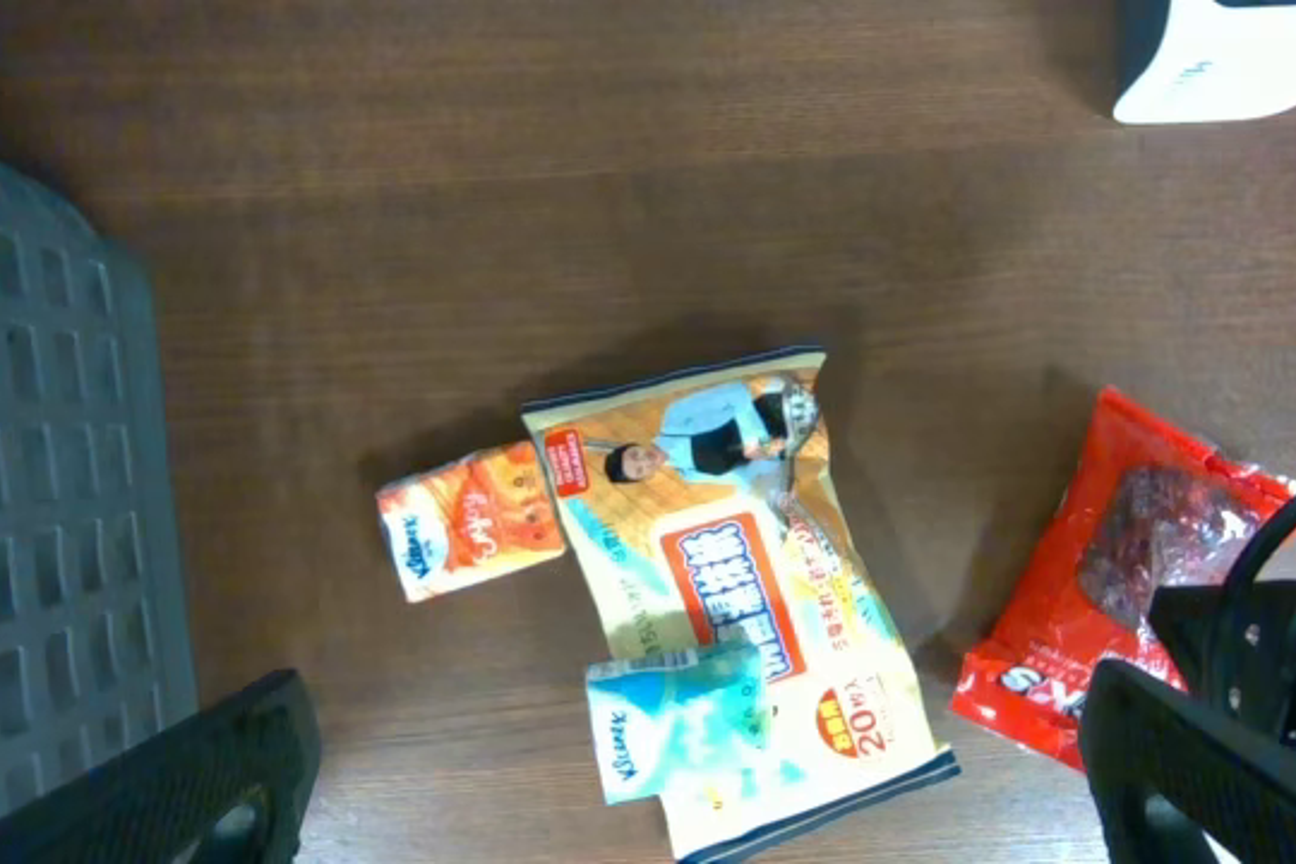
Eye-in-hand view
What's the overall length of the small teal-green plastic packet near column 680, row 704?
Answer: about 7.3 centimeters
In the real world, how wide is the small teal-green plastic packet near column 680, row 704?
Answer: about 5.2 centimeters
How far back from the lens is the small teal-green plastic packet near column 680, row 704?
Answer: about 31.6 centimeters
